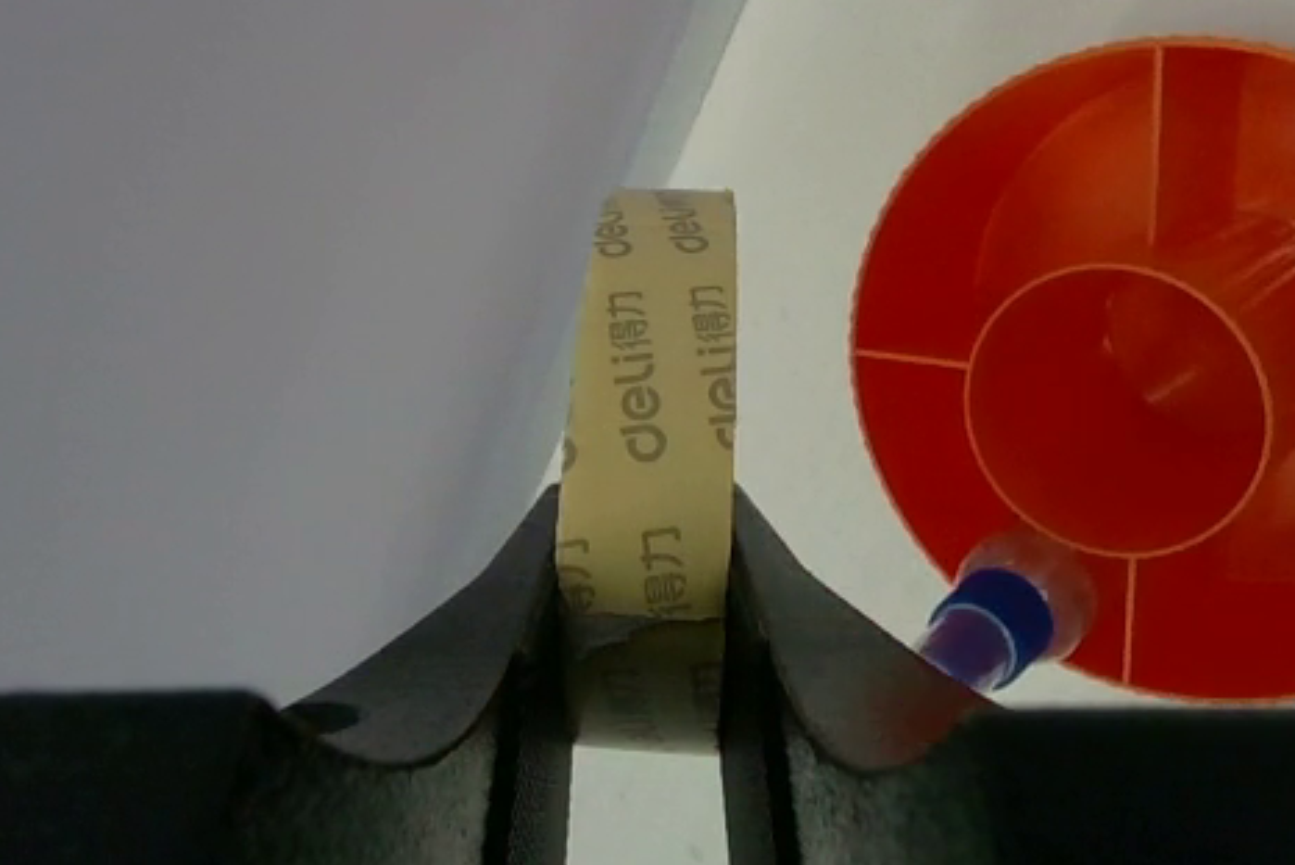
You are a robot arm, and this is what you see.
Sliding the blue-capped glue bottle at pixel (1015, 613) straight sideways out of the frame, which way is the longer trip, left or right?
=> left
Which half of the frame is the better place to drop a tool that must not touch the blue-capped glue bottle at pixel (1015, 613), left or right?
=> left
